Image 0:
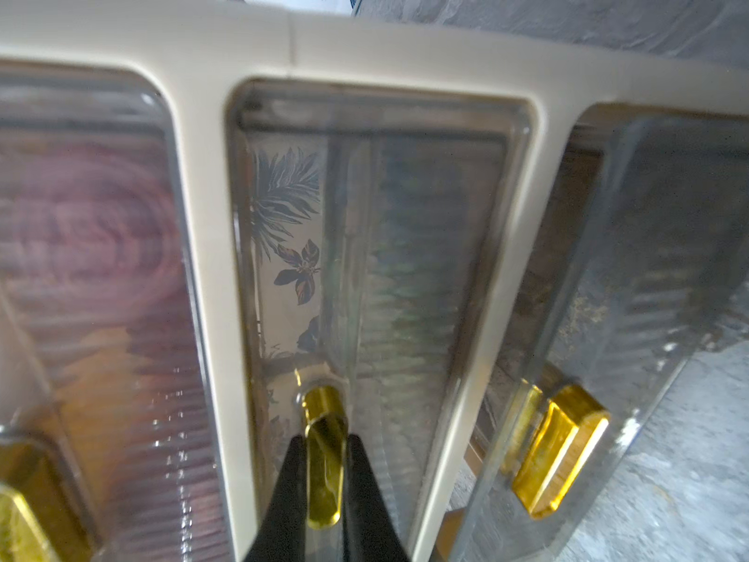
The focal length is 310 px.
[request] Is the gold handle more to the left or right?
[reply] right
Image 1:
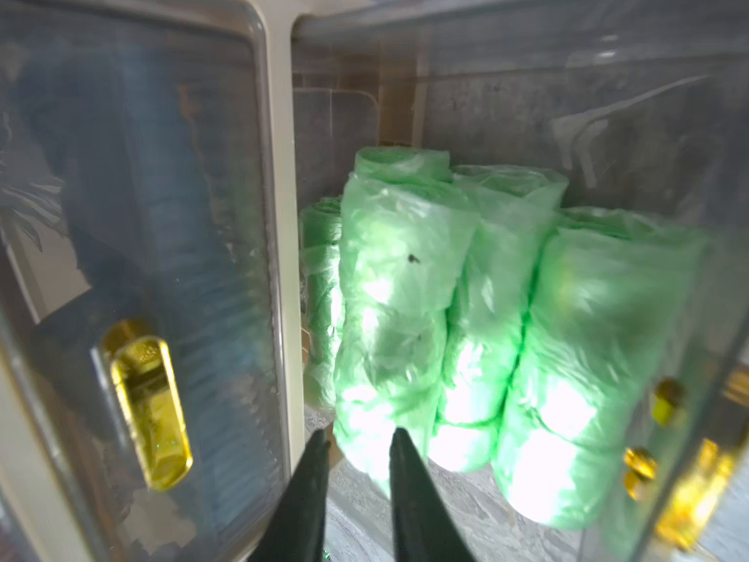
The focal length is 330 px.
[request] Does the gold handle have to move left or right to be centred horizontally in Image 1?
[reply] right
